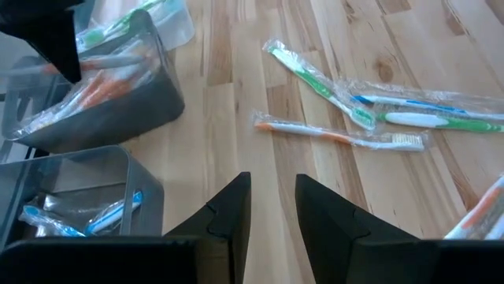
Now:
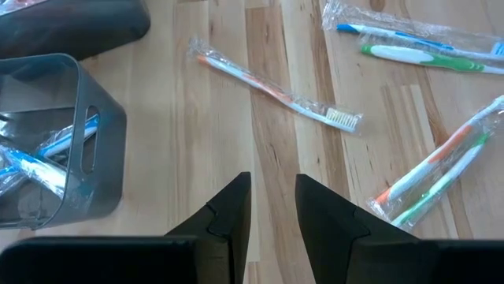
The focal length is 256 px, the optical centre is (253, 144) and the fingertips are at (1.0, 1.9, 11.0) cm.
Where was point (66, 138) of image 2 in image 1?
[111, 214]
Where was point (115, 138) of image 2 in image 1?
[155, 211]
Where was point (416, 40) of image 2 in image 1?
[429, 106]
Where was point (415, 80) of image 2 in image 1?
[433, 143]
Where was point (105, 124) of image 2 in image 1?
[146, 199]
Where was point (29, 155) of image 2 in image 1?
[80, 232]
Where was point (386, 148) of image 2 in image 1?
[414, 212]
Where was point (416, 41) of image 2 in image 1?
[428, 107]
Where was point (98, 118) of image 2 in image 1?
[140, 195]
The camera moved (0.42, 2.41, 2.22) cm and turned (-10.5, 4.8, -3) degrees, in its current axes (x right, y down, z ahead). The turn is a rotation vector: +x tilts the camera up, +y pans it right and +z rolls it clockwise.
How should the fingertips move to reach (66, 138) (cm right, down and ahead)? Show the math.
Match in image 1: (111, 214)
Lens distortion: small
With the camera's turn undone = (111, 214) rotated by (10.5, -4.8, 3) degrees = (84, 160)
Disparity in y = 160 - 138 = 22 px
Pixels from centre = 160 - 144 = 16 px
Depth = (focal length * move down - pixels from centre * move ahead) / disparity = (256 * 2.41 - 16 * 2.22) / 22 = (616.96 - 35.52) / 22 = 581.44 / 22 = 26.4 cm
Right of the camera: about -19.6 cm
Down from the camera: about -0.6 cm
From the fingertips = (right, down, depth) - fingertips = (-19.6, -0.6, 26.4) - (1.0, 1.9, 11.0) = (-20.6, -2.5, 15.4) cm
Is that point where the fingertips would close? no
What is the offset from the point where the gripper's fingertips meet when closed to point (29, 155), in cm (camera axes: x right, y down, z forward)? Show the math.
Match in image 1: (80, 232)
Lens distortion: small
With the camera's turn undone = (80, 232) rotated by (10.5, -4.8, 3) degrees = (52, 176)
Disparity in x = 52 - 29 = 23 px
Pixels from centre = 52 - 253 = -201 px
Depth = (focal length * move right - pixels from centre * move ahead) / disparity = (256 * 0.42 - (-201) * 2.22) / 23 = (107.52 - (-446.22)) / 23 = 553.74 / 23 = 24.1 cm
Right of the camera: about -21.4 cm
Down from the camera: about 1.1 cm
From the fingertips = (right, down, depth) - fingertips = (-21.4, 1.1, 24.1) - (1.0, 1.9, 11.0) = (-22.4, -0.8, 13.1) cm
Is that point where the fingertips would close? no
